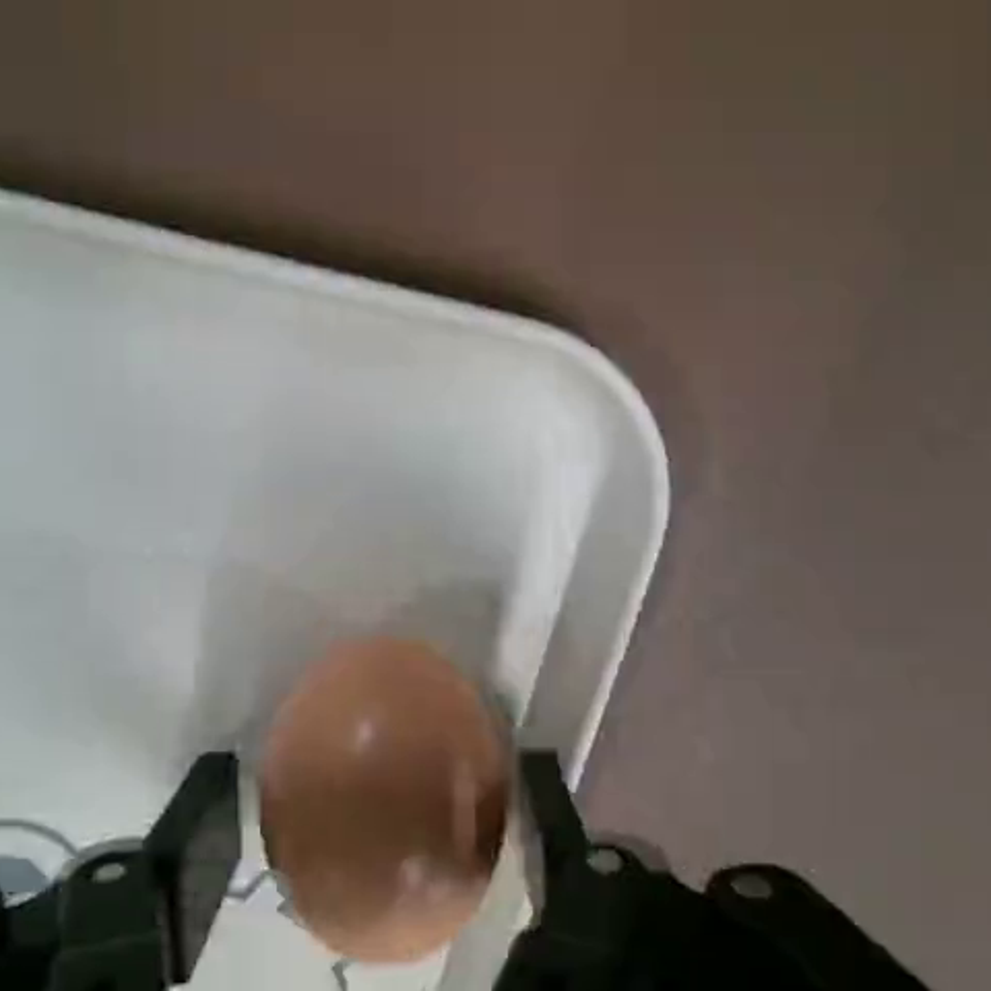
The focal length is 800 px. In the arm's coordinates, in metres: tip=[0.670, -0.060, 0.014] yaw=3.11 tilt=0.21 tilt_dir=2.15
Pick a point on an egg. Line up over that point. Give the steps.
Egg: at (387, 769)
Going straight down, the gripper lands at: (384, 779)
Gap right in the image ≈ 0.000 m
Gap up in the image ≈ 0.015 m
Image right, in the arm's axes = (cos(yaw), sin(yaw)) = (cos(3.11), sin(3.11)) = (-1.000, 0.032)
Image up, in the arm's axes = (-sin(yaw), cos(yaw)) = (-0.032, -1.000)
Move = gap right × image right + gap up × image up = 0.000 × (-1.000, 0.032) + 0.015 × (-0.032, -1.000) = (0.000, -0.015) m
Goal = tip + move = (0.670, -0.060) + (0.000, -0.015) = (0.670, -0.075) m
Distance to move = √(0.000² + (-0.015)²) = 0.015 m
Lined up before moving (within 0.02 m)? 0.015 < 0.02, so yes
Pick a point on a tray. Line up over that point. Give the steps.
Tray: at (98, 465)
Going straight down, the gripper lands at: (384, 779)
Gap right in the image ≈ -0.048 m
Gap up in the image ≈ 0.064 m
Image right, in the arm's axes = (cos(yaw), sin(yaw)) = (cos(3.11), sin(3.11)) = (-1.000, 0.032)
Image up, in the arm's axes = (-sin(yaw), cos(yaw)) = (-0.032, -1.000)
Move = gap right × image right + gap up × image up = -0.048 × (-1.000, 0.032) + 0.064 × (-0.032, -1.000) = (0.046, -0.066) m
Goal = tip + move = (0.670, -0.060) + (0.046, -0.066) = (0.716, -0.126) m
Distance to move = √(0.046² + (-0.066)²) = 0.080 m
Lined up before moving (within 0.02 m)? 0.080 ≥ 0.02, so no
